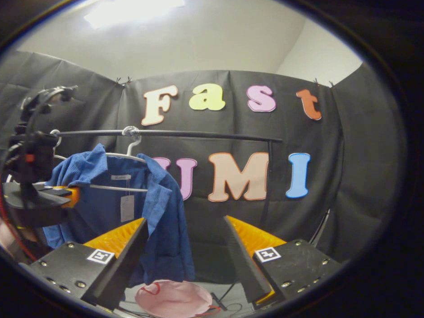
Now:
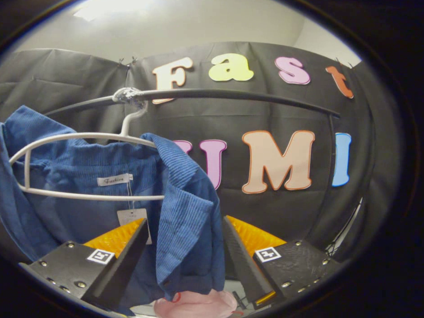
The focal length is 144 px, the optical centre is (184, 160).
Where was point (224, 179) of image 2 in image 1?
[194, 190]
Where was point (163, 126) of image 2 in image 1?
[149, 145]
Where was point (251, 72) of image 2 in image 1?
[223, 103]
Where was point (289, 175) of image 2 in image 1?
[247, 188]
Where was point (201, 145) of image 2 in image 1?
[177, 163]
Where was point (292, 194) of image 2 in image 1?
[252, 203]
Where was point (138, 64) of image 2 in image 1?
[132, 85]
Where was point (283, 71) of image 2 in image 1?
[252, 100]
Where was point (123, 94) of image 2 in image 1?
[128, 131]
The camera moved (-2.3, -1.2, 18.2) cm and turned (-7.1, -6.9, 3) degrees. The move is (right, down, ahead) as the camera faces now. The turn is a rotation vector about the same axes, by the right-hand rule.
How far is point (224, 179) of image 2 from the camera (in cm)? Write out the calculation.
In image 1: (194, 190)
Lens distortion: too large to triangulate
Estimated depth ~ 63.8 cm
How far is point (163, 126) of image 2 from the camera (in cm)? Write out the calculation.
In image 1: (149, 145)
Lens distortion: too large to triangulate
Estimated depth ~ 76.4 cm
